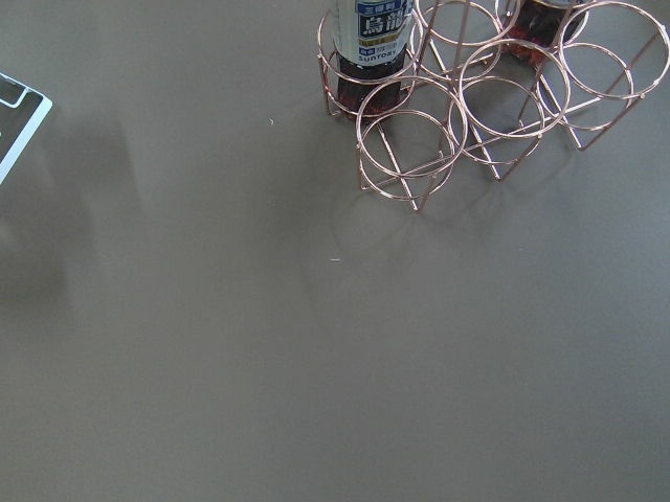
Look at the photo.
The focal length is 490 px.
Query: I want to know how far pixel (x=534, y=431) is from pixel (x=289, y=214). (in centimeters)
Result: roughly 31.0 cm
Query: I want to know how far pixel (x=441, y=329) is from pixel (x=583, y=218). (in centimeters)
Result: roughly 17.9 cm
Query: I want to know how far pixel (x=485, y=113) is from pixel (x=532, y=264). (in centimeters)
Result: roughly 16.3 cm
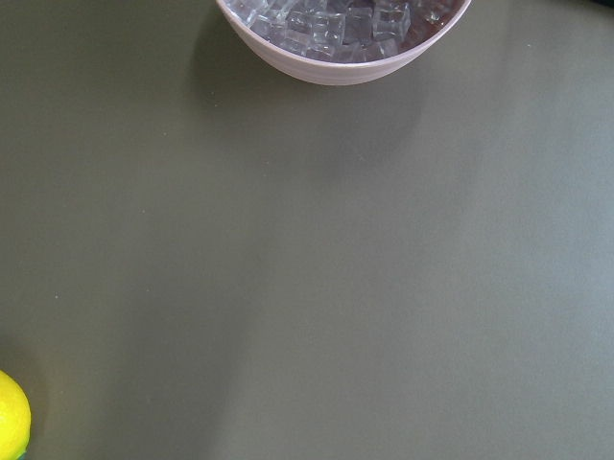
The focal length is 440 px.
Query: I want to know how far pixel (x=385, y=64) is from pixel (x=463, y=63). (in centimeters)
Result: roughly 14.1 cm
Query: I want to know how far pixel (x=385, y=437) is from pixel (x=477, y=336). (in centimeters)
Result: roughly 11.0 cm
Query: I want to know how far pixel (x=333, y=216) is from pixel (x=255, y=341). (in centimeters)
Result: roughly 12.0 cm
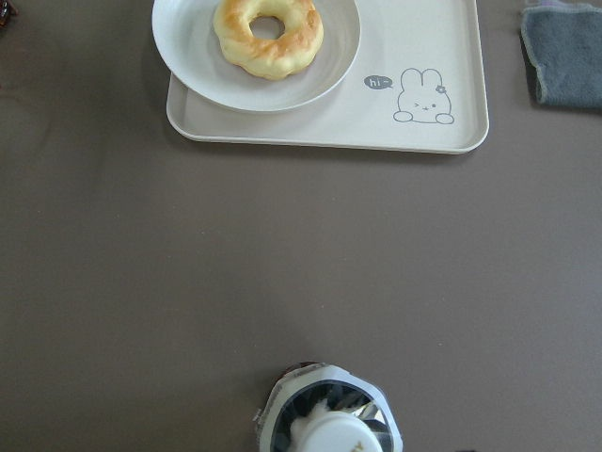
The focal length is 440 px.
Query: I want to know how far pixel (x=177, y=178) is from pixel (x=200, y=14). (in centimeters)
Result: roughly 17.4 cm
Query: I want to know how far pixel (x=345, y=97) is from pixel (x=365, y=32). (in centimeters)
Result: roughly 8.2 cm
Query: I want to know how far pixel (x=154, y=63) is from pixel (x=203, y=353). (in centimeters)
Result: roughly 28.6 cm
